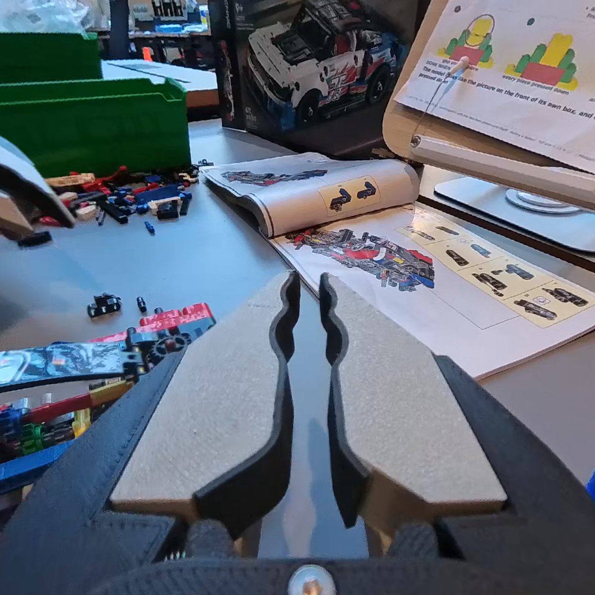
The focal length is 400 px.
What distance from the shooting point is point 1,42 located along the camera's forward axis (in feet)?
2.347

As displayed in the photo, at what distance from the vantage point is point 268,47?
695 mm

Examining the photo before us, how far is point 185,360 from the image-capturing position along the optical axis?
0.309ft

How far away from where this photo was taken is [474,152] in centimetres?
38.6

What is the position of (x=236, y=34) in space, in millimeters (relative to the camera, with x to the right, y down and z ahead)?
(-108, -466, 740)

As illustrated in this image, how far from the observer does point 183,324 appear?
0.226 m

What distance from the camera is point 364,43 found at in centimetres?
55.8

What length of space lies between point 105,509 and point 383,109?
609 mm

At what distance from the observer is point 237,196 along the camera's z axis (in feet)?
1.497

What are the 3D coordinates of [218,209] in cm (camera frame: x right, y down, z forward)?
(-9.6, -10.6, 49.4)

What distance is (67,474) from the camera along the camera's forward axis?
0.068 meters

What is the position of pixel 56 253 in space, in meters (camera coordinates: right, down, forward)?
(-0.238, -0.043, 0.406)

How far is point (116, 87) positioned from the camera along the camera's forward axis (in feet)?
2.350
